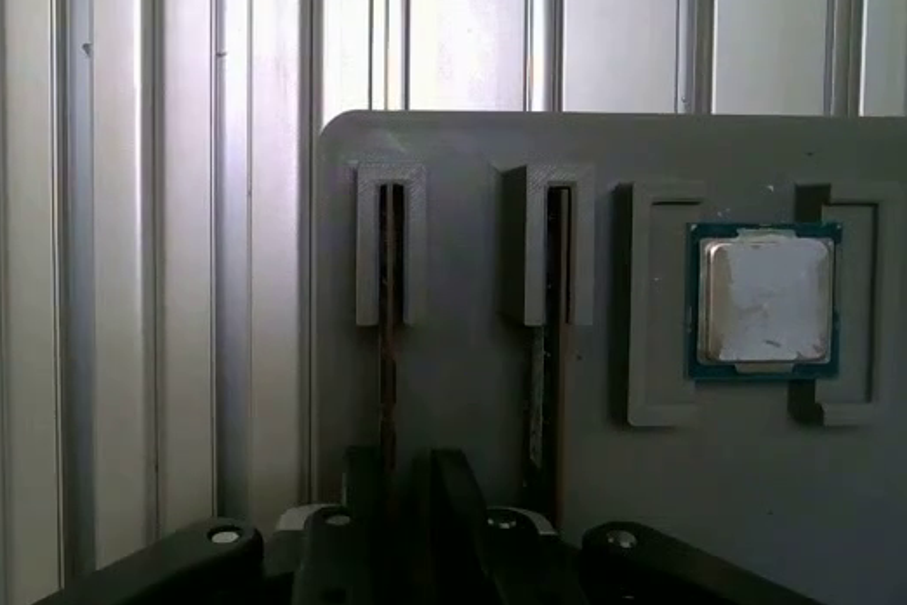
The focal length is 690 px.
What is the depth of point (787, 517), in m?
0.172
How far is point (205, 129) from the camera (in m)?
0.173
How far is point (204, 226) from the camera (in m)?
0.174
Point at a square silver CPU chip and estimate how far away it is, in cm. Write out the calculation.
Location: (763, 306)
Endpoints: (764, 228), (764, 374)
Size in pixels = 374 − 228 = 146 px
Actual size ≈ 3.4 cm
Depth = focal length × actual size ÷ size in pixels = 690 × 3.4 ÷ 146 = 16.1 cm
